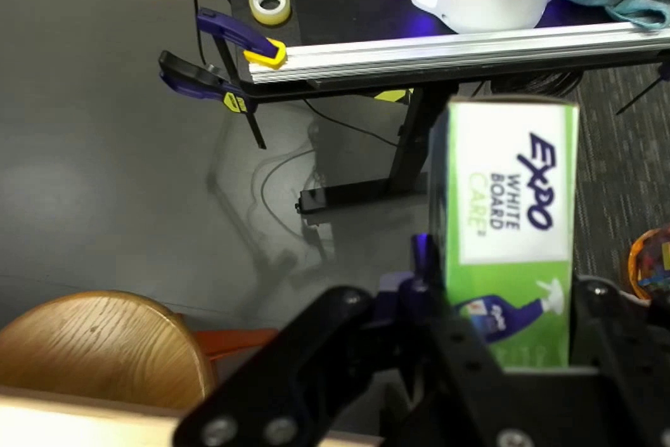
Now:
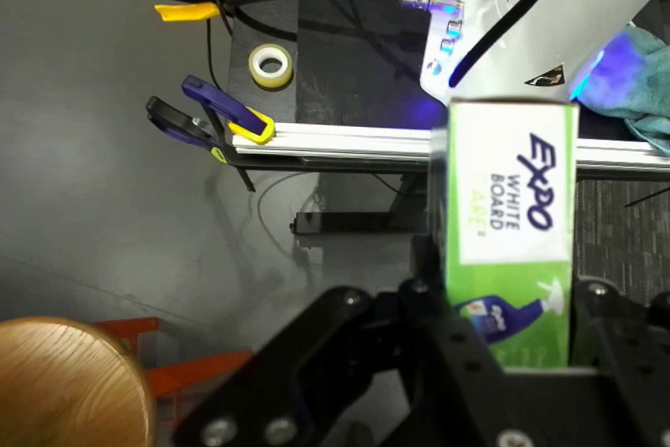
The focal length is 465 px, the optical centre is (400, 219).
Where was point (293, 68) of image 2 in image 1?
[291, 4]
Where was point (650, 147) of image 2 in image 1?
[632, 25]
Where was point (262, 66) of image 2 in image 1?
[261, 4]
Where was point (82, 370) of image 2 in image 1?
[130, 335]
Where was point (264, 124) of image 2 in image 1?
[276, 48]
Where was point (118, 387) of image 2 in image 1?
[168, 345]
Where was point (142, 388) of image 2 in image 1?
[191, 344]
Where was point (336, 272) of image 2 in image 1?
[347, 247]
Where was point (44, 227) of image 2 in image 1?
[55, 244]
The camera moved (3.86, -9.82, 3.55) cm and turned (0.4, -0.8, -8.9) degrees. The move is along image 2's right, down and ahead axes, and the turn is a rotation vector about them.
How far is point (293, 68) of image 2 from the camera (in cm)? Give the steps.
In image 1: (291, 4)
Lens distortion: small
Corrected for the turn = (291, 4) rotated by (-0.4, 0.8, 8.9) degrees = (332, -5)
Shift in y = -5 - 68 = -73 px
Pixels from centre = -5 - 219 = -224 px
Depth = (focal length · move down - pixels from centre · move ahead) / shift = (465 · (-9.82) - (-224) · 3.55) / (-73) = (-4566.3 - (-795.2)) / (-73) = -3771.1 / (-73) = 51.7 cm
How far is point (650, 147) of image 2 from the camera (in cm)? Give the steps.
In image 1: (632, 25)
Lens distortion: small
Corrected for the turn = (632, 25) rotated by (-0.4, 0.8, 8.9) degrees = (667, 66)
Shift in y = 66 - 147 = -81 px
Pixels from centre = 66 - 219 = -153 px
Depth = (focal length · move down - pixels from centre · move ahead) / shift = (465 · (-9.82) - (-153) · 3.55) / (-81) = (-4566.3 - (-543.15)) / (-81) = -4023.15 / (-81) = 49.7 cm
